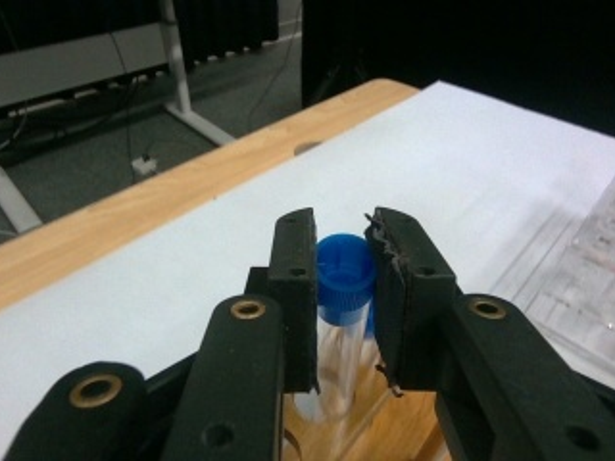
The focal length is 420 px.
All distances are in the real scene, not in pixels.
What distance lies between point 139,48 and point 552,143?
5.057 feet

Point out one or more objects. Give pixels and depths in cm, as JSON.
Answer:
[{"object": "blue-capped tube", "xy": [344, 275], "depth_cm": 9.7}]

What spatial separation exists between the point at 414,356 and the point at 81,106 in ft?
6.986

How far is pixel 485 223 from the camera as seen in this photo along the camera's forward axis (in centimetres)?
36.3

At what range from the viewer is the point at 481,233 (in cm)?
35.3

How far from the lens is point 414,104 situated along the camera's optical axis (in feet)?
1.774

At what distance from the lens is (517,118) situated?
0.519 m

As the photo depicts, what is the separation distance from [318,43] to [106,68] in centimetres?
78.3

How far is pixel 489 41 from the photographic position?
39.10 inches

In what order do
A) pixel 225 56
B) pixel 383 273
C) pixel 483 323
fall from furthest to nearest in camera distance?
pixel 225 56 → pixel 383 273 → pixel 483 323

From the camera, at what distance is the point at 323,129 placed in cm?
52.4

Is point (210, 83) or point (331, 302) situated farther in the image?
point (210, 83)

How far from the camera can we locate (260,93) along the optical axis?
2027 mm

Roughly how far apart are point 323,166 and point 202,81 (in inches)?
75.27

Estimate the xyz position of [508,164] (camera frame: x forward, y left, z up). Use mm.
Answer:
(438, -210, 70)

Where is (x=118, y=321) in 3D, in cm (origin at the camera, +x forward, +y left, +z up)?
(27.4, 12.5, -6.0)

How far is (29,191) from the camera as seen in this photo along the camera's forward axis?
139.5cm

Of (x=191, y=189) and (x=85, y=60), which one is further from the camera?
(x=85, y=60)
